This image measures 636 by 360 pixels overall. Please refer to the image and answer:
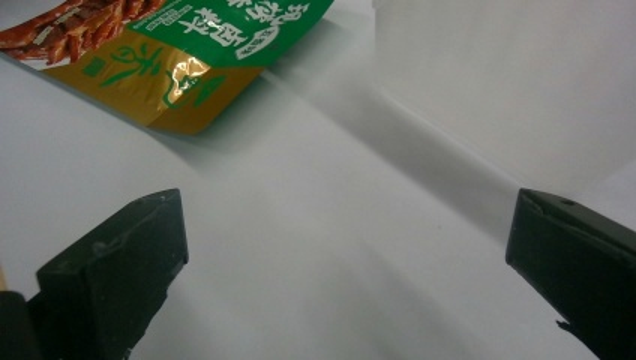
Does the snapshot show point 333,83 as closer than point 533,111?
No

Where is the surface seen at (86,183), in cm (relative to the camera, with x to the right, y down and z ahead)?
(-12.3, 0.2, 17.2)

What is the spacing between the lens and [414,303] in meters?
0.134

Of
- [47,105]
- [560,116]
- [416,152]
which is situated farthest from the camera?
[47,105]

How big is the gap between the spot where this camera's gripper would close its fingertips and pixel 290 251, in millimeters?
48

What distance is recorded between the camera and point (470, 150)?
17.4 centimetres

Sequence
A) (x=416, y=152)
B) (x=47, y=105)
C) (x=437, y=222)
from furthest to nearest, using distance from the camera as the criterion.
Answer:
(x=47, y=105)
(x=416, y=152)
(x=437, y=222)

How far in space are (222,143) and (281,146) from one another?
0.034 m

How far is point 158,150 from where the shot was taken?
0.183m

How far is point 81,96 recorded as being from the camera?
8.30 inches

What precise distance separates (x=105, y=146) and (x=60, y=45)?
110 millimetres

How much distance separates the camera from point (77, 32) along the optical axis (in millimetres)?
235

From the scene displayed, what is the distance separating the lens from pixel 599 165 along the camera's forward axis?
0.135 m

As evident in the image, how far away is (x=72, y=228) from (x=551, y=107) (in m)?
0.219

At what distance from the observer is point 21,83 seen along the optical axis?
0.721 feet

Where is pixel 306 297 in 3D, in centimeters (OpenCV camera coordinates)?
(-0.4, 4.9, 13.7)

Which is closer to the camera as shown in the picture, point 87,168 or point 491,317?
point 491,317

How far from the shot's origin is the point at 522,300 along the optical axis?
5.26 inches

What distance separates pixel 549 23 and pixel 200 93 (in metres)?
0.168

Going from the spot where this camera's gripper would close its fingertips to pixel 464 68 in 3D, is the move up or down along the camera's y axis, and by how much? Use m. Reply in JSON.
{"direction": "up", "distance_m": 0.059}

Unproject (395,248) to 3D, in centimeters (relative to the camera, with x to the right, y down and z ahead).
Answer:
(3.6, 3.1, 14.8)

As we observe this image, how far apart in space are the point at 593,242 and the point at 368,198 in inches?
4.02

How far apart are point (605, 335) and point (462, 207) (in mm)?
96

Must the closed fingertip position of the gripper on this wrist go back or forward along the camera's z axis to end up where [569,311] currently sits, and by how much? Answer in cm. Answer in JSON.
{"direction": "back", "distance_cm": 4.2}

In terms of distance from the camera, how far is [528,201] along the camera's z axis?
80 mm

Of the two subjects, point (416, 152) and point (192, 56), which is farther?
point (192, 56)

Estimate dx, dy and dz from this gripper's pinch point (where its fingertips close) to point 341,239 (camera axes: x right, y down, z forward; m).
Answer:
(0.002, 0.019, 0.038)
